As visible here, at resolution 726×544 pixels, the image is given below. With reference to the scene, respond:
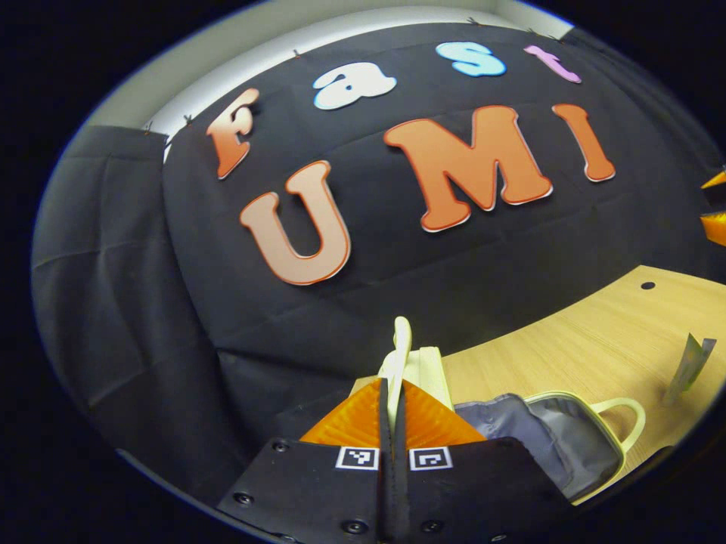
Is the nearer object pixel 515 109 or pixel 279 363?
pixel 515 109

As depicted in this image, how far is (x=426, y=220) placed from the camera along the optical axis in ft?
1.772

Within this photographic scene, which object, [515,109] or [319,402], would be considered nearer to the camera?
[515,109]

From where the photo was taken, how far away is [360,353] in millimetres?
644

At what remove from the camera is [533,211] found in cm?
50.9

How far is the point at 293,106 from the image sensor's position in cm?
51.9

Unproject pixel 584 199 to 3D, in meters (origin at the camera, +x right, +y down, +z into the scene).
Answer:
(0.628, -0.250, 0.444)

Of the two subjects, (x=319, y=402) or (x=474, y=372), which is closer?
(x=474, y=372)

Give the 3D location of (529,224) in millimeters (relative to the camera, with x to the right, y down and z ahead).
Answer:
(438, -150, 521)

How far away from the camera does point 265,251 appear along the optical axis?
61.7 centimetres

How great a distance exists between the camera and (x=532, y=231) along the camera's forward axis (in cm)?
52.4

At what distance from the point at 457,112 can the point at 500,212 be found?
1.074 feet

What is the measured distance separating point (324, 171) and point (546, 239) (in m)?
0.628

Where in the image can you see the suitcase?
(572,445)

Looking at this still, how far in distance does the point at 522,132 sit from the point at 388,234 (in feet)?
1.630

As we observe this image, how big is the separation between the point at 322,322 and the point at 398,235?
1.080 ft

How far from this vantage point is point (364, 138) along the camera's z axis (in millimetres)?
522

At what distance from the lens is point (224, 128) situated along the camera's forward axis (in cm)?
55.2
